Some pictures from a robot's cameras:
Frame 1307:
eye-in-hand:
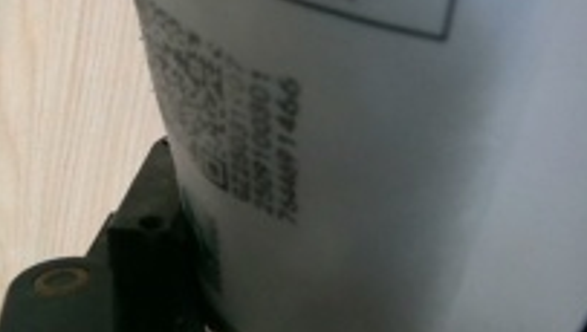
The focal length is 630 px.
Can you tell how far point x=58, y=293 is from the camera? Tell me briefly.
Around 7.0 cm.
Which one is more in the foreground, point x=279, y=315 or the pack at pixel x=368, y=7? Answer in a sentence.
The pack at pixel x=368, y=7 is closest.
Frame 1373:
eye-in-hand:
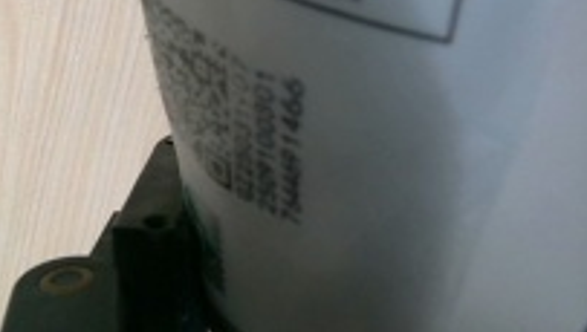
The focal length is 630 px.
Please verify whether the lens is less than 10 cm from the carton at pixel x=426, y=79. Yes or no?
Yes
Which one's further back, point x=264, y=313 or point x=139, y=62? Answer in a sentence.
Point x=139, y=62, it's more distant.
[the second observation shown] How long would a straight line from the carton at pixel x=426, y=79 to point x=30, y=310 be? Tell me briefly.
Around 4.7 cm.
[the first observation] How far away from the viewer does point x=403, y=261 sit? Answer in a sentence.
I'd estimate 6.6 cm.
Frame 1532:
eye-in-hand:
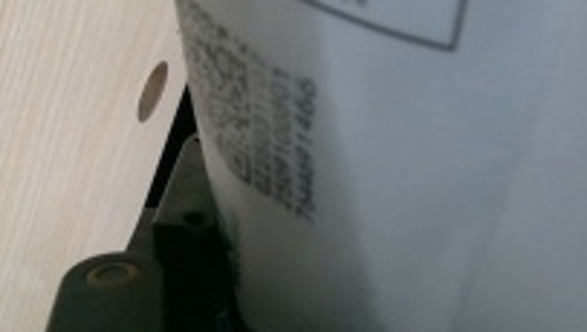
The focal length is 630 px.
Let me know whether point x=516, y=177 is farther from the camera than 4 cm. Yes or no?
Yes
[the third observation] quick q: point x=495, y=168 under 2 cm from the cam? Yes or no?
No
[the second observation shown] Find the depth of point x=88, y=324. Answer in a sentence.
It's 6.4 cm away.
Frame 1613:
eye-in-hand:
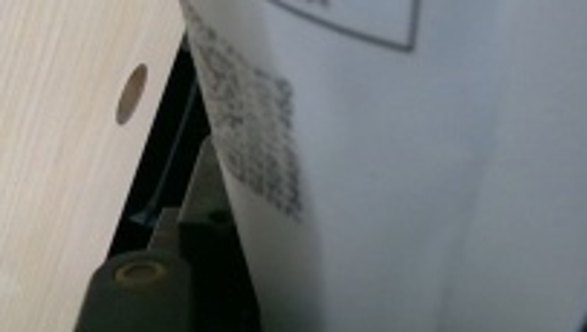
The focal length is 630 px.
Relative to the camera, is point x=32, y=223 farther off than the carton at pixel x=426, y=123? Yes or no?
Yes
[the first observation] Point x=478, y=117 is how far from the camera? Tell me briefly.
Estimated at 5.4 cm.
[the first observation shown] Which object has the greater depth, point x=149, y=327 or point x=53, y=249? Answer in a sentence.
Point x=53, y=249 is deeper.
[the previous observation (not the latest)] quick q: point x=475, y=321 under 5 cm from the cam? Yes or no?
No
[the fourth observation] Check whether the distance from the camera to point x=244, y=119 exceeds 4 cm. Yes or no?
Yes
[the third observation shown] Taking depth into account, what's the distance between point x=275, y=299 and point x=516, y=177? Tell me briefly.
Close to 3.5 cm.
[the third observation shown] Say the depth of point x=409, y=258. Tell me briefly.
Estimated at 6.3 cm.
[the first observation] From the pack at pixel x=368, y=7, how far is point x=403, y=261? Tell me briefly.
Estimated: 2.9 cm.
